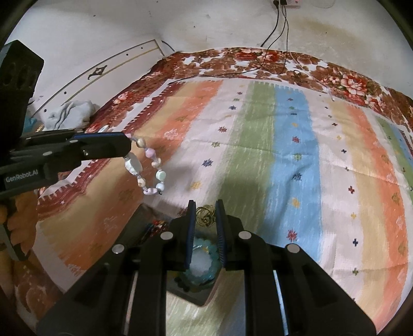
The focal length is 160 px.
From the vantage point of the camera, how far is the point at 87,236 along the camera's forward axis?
0.792ft

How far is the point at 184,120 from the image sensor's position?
1.491 ft

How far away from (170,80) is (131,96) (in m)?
0.22

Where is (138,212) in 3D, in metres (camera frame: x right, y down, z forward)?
(-0.102, 0.067, 0.213)

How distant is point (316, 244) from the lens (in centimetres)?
18.7

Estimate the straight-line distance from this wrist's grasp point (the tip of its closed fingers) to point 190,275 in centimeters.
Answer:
14.3

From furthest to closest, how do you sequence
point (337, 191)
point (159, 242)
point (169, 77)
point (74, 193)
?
point (169, 77) > point (74, 193) > point (337, 191) > point (159, 242)

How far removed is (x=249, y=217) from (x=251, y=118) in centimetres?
28.5

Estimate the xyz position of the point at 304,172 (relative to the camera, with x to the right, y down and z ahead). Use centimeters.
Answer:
(20.2, 1.2, 28.0)

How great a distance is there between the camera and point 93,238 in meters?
0.24

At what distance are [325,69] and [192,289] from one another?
1049 millimetres

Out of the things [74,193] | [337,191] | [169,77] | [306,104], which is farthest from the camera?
[169,77]

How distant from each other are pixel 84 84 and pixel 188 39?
800mm

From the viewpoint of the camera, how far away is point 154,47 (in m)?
0.92

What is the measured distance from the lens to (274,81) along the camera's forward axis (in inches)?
22.44

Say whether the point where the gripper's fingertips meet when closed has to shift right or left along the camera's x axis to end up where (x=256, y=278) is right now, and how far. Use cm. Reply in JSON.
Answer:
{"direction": "right", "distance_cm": 1.9}

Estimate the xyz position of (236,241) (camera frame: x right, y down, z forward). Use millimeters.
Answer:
(16, 40, 78)

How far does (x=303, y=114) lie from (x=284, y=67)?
1.536 feet

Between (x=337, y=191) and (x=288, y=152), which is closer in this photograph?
(x=337, y=191)

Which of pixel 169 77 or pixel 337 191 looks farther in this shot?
pixel 169 77

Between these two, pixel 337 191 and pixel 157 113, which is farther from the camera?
pixel 157 113

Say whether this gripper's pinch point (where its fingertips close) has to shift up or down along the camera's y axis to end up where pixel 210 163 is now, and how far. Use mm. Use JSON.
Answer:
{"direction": "up", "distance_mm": 45}

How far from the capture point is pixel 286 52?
687mm

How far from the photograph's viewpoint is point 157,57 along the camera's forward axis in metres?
0.97

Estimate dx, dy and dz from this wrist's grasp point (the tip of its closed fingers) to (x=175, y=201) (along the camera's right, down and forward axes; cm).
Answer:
(-5.9, 2.6, 16.0)

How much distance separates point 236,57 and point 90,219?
1031 millimetres

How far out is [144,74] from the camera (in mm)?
892
